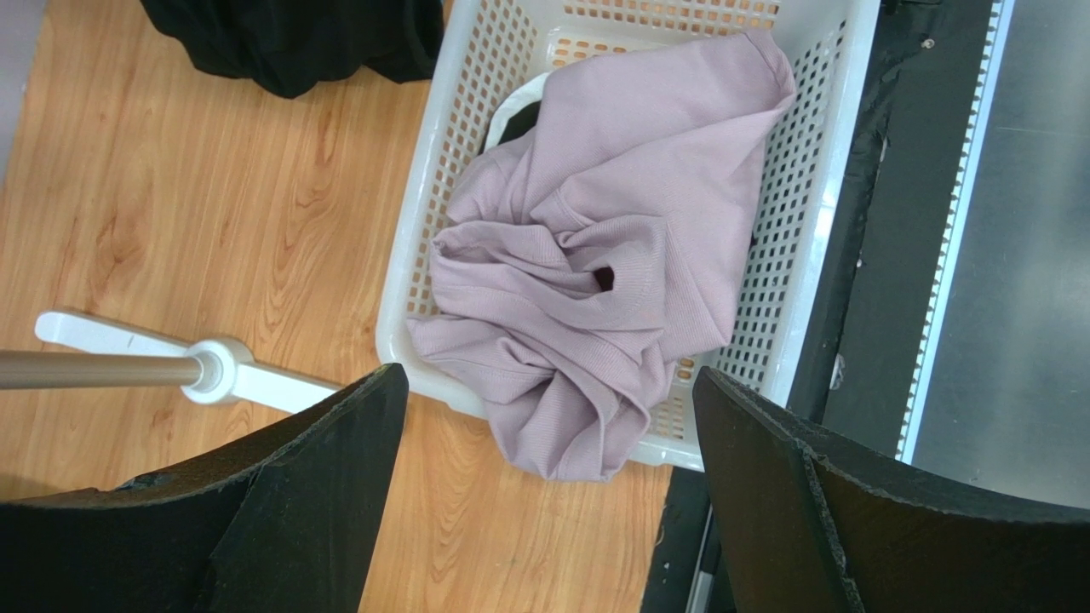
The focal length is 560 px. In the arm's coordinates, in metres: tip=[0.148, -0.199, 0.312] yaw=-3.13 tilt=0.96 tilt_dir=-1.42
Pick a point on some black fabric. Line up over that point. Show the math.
Black fabric: at (285, 43)
Spot straight below the gripper: (608, 366)
Gap right in the picture ≈ -0.240 m
Gap up in the picture ≈ 0.231 m
Picture right, in the arm's axes = (cos(yaw), sin(yaw)) = (cos(-3.13), sin(-3.13)) = (-1.000, -0.012)
Picture up, in the arm's axes = (-sin(yaw), cos(yaw)) = (0.012, -1.000)
Move = gap right * picture right + gap up * picture up = -0.240 * (-1.000, -0.012) + 0.231 * (0.012, -1.000) = (0.243, -0.228) m
New position = tip + move = (0.148, -0.199) + (0.243, -0.228) = (0.391, -0.427) m
Length of the move = sqrt(0.243^2 + (-0.228)^2) = 0.333 m
Lined up already (within 0.02 m)? 0.333 >= 0.02, so no
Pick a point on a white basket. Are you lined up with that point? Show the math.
White basket: at (513, 39)
Spot straight below the gripper: (608, 366)
Gap right in the picture ≈ -0.084 m
Gap up in the picture ≈ 0.254 m
Picture right, in the arm's axes = (cos(yaw), sin(yaw)) = (cos(-3.13), sin(-3.13)) = (-1.000, -0.012)
Picture up, in the arm's axes = (-sin(yaw), cos(yaw)) = (0.012, -1.000)
Move = gap right * picture right + gap up * picture up = -0.084 * (-1.000, -0.012) + 0.254 * (0.012, -1.000) = (0.087, -0.253) m
New position = tip + move = (0.148, -0.199) + (0.087, -0.253) = (0.235, -0.452) m
Length of the move = sqrt(0.087^2 + (-0.253)^2) = 0.268 m
Lined up (within 0.02 m)? 0.268 >= 0.02, so no
